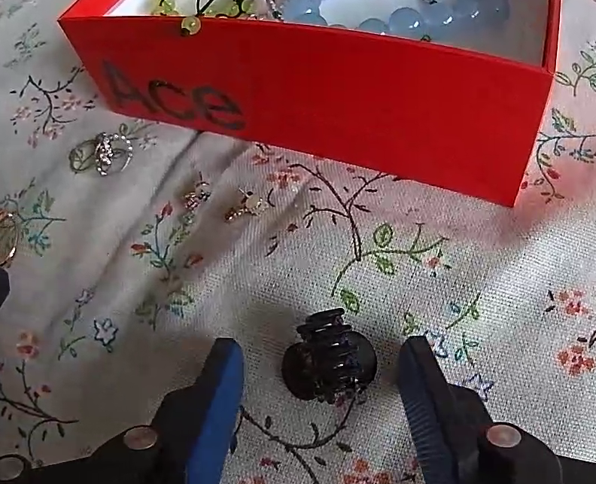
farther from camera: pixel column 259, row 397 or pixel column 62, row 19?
pixel column 62, row 19
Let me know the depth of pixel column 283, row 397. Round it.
roughly 12 centimeters
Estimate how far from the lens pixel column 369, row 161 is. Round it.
roughly 15 centimeters
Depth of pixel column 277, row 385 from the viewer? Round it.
roughly 12 centimeters
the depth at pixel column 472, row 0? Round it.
roughly 13 centimeters
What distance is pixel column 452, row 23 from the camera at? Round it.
roughly 13 centimeters
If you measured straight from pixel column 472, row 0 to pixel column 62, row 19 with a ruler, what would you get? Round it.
roughly 15 centimeters
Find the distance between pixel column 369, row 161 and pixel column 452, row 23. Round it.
roughly 5 centimeters
